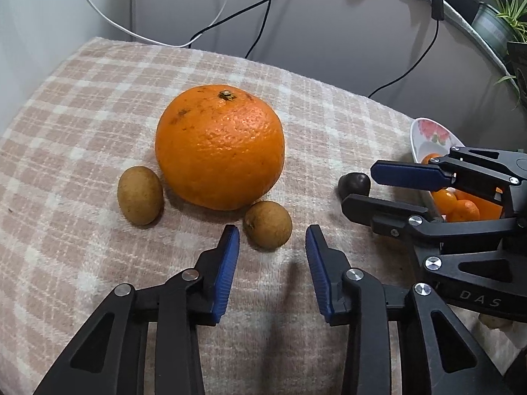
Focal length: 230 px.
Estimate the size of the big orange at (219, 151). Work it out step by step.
Physical size ≈ 6.6 cm
Endpoints: (219, 84), (219, 210)
Size in pixels = 210 − 84 = 126 px
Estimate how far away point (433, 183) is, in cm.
12.8
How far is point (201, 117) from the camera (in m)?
0.099
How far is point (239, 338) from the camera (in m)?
0.094
